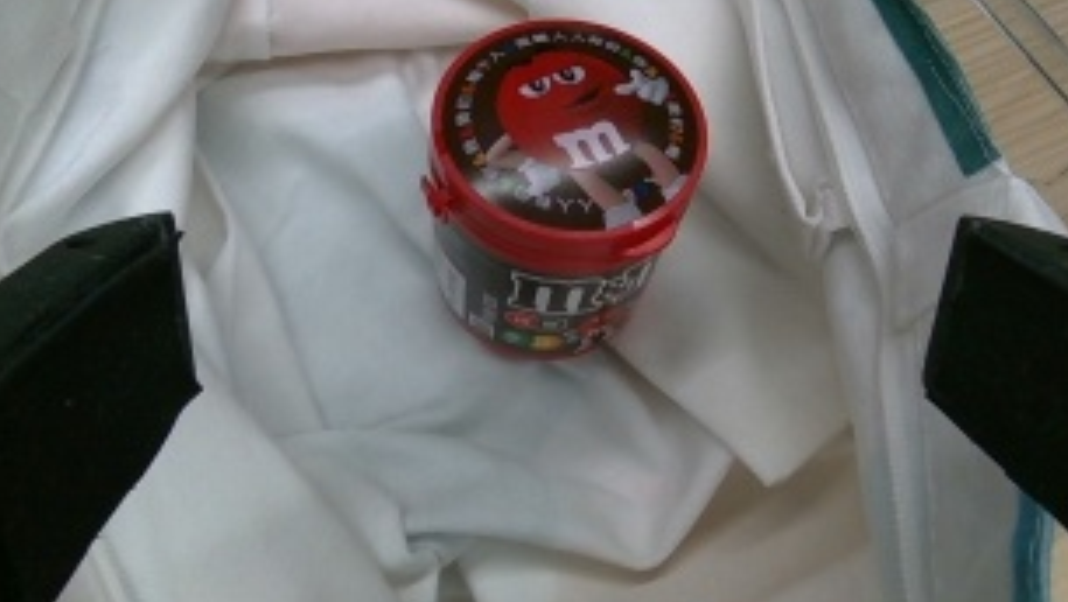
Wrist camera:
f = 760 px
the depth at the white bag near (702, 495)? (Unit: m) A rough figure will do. around 0.20 m
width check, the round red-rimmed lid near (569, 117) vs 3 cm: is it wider yes
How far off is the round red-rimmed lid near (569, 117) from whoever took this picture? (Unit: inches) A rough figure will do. around 7 in
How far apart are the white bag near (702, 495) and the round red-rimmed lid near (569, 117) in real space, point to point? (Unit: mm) around 105 mm
